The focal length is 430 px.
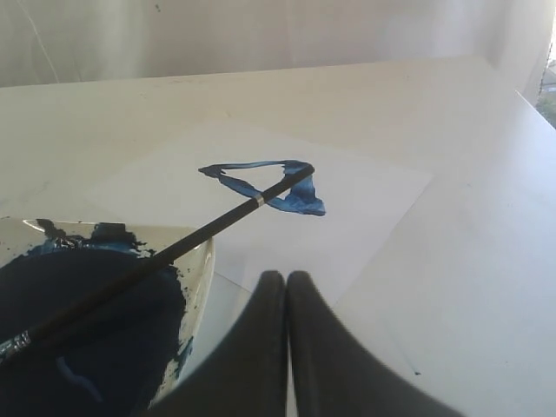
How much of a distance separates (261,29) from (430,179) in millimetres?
463

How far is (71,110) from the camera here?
0.66m

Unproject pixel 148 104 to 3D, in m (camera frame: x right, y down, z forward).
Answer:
(-0.193, -0.129, 0.648)

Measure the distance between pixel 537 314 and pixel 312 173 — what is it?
9.40 inches

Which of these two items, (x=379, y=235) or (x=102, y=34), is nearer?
(x=379, y=235)

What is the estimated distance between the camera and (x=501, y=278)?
0.32m

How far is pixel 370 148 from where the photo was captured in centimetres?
49.0

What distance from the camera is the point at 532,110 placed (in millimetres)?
527

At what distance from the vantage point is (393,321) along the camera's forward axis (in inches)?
11.84

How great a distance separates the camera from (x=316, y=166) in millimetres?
468

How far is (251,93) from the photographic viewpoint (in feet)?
2.12

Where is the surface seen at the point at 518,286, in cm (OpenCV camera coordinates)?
(17.6, 7.0, 31.5)

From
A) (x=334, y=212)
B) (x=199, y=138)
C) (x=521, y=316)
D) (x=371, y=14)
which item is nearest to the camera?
(x=521, y=316)

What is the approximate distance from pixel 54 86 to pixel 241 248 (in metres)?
0.57

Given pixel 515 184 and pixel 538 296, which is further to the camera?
pixel 515 184

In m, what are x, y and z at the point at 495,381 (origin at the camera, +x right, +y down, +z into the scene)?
(0.131, 0.115, 0.259)

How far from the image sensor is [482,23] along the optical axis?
2.367 ft

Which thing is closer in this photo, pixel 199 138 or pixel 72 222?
pixel 72 222

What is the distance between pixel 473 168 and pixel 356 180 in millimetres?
119

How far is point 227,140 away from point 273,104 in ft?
0.36

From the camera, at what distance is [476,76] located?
2.037ft

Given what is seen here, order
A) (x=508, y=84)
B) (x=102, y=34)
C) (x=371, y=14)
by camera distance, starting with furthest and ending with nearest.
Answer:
(x=102, y=34), (x=371, y=14), (x=508, y=84)

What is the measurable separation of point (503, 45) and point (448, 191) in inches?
18.21
